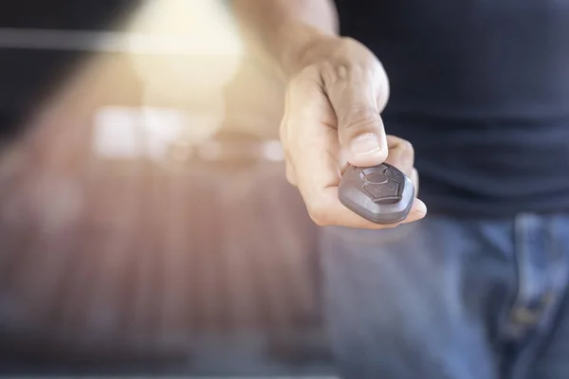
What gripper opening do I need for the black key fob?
Somewhere near 3.8cm.
